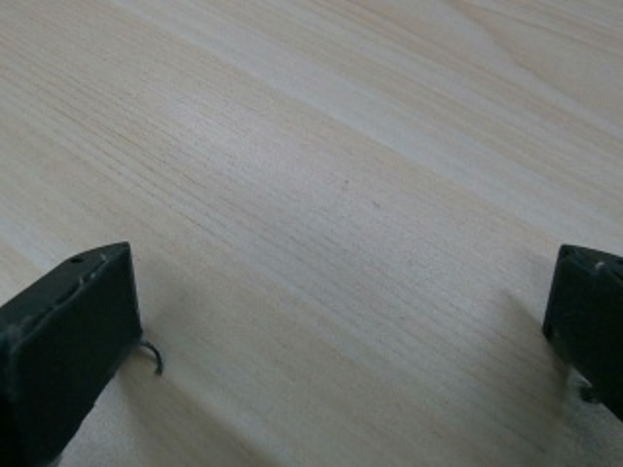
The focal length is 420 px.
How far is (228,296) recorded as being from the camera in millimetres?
101

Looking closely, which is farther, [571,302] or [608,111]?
[608,111]

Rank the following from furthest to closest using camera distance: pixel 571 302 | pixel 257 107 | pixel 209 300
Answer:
pixel 257 107, pixel 209 300, pixel 571 302

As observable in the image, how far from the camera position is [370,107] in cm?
12.7

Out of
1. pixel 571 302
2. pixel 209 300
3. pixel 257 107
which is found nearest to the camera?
pixel 571 302

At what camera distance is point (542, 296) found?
0.103 meters

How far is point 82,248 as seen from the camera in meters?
0.105

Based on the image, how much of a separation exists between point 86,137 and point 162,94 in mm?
26

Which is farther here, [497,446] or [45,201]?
[45,201]

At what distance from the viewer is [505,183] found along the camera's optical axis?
117 mm

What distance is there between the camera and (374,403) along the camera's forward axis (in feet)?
0.299

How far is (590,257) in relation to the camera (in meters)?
0.078

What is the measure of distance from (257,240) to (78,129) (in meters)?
0.065

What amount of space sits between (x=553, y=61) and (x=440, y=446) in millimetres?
123

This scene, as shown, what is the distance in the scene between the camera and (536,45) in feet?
0.462

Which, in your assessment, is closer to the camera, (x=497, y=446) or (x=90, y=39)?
(x=497, y=446)

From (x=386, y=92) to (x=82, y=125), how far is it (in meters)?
0.091

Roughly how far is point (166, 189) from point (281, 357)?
54mm

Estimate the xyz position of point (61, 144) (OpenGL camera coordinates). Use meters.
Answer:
(-0.072, 0.025, -0.119)

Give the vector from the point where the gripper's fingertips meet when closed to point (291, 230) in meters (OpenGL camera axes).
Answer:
(-0.012, 0.009, 0.004)

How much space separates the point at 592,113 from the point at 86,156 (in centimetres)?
14.9

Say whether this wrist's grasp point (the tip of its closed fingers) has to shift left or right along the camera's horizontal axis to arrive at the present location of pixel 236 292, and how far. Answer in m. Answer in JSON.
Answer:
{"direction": "left", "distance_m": 0.024}

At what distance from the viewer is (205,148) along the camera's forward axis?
0.392 ft

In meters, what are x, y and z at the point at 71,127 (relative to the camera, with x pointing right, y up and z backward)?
(-0.071, 0.031, -0.122)

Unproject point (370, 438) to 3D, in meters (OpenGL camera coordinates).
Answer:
(0.012, -0.043, -0.088)

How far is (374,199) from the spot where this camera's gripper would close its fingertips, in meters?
0.020

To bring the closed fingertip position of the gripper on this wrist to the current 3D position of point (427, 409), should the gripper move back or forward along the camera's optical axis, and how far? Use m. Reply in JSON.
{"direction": "back", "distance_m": 0.022}
